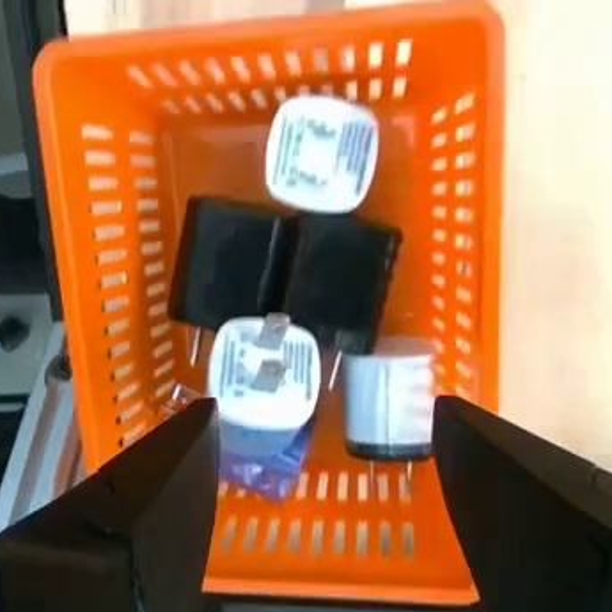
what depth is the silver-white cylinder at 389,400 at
The depth is 17.5 cm.
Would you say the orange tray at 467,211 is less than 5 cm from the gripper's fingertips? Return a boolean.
False
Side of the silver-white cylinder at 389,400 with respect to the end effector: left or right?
Confirmed: right.
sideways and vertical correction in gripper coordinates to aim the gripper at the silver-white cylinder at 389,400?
The gripper should go 2.1 cm to the right and 2.8 cm down.
